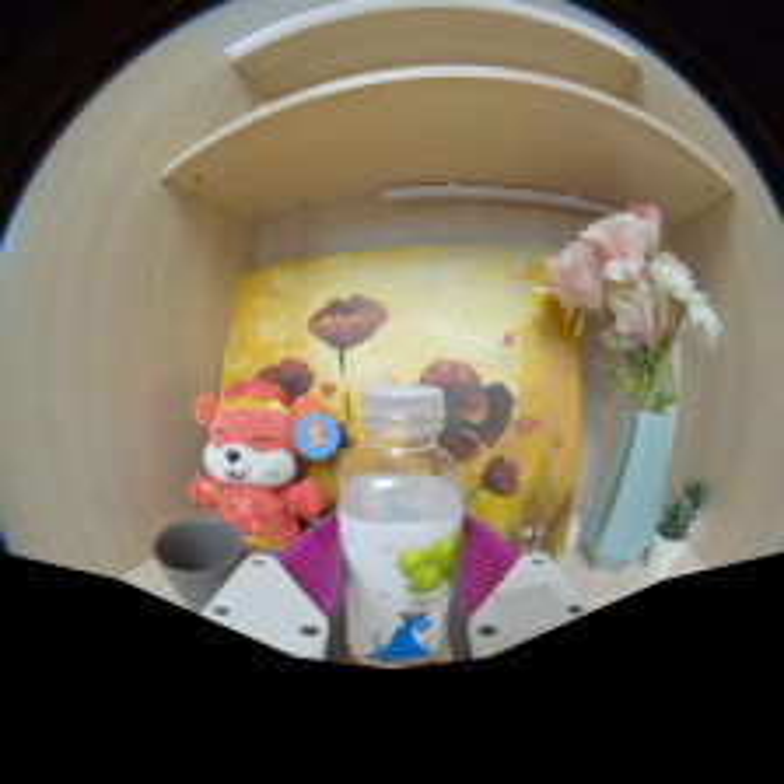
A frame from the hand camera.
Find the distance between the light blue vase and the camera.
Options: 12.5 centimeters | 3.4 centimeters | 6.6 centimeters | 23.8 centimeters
23.8 centimeters
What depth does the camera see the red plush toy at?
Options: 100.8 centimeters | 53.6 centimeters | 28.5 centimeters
28.5 centimeters
